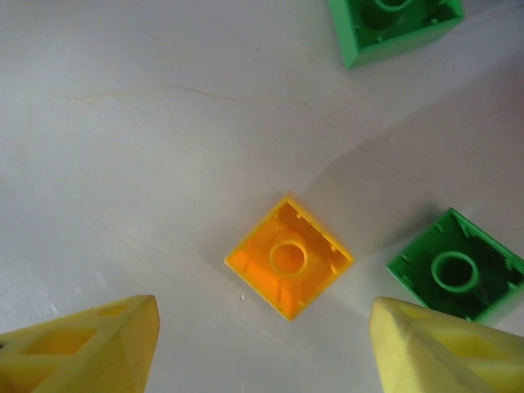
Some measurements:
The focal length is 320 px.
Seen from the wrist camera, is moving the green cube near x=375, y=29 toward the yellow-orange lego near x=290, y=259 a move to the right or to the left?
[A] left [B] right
A

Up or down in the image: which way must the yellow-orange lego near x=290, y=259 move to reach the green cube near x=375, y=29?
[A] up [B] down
A

